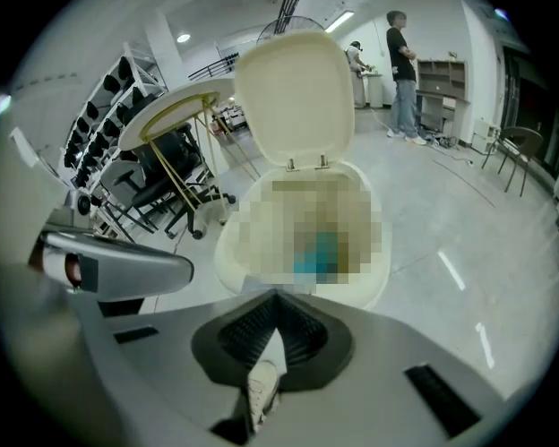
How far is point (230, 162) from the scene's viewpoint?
5.902 ft

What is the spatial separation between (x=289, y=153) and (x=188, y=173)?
0.737m

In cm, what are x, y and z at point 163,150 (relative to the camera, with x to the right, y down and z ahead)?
(-94.6, -59.8, 81.9)

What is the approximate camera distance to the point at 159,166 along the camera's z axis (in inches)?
32.62

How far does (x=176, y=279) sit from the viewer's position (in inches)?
3.17

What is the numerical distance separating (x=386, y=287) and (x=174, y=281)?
23.21 inches

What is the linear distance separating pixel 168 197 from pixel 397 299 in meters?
2.325

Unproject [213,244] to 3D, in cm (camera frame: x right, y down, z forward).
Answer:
(-40.8, 13.3, 78.4)

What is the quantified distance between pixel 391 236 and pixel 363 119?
205.3 cm

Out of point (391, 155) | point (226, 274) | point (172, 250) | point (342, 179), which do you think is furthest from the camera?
point (391, 155)

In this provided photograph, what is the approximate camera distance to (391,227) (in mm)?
540

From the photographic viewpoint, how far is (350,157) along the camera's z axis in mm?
1117

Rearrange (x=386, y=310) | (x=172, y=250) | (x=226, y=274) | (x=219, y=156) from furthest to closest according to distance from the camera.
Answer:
(x=219, y=156) > (x=172, y=250) > (x=386, y=310) > (x=226, y=274)

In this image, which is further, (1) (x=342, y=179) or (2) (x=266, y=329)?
(1) (x=342, y=179)

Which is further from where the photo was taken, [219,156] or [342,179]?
[219,156]

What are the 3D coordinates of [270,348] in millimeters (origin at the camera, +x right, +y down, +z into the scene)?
(-28, 405, 347)

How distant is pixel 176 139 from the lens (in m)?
0.834

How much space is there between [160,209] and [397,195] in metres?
2.482

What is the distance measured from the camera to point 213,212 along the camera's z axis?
3.443 feet

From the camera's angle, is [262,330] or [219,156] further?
[219,156]

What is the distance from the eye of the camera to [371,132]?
1578mm

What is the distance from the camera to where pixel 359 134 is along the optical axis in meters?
1.552

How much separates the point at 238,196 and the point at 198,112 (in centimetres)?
72.5
